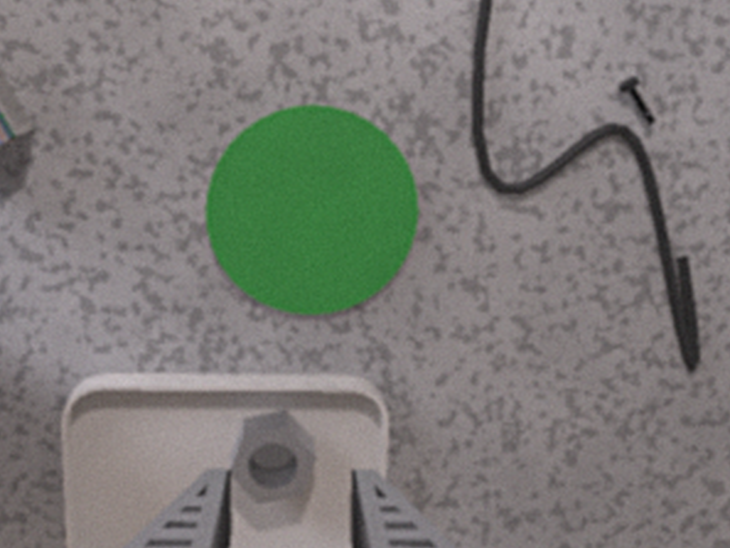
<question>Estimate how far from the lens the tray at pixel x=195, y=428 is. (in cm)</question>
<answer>44.3</answer>
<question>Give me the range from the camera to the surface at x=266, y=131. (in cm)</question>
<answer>40.5</answer>
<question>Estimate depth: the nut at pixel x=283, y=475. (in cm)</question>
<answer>44.5</answer>
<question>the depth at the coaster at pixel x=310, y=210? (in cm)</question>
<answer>41.8</answer>
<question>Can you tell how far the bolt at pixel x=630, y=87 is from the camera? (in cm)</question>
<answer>41.5</answer>
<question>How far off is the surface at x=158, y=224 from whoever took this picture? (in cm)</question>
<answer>41.5</answer>
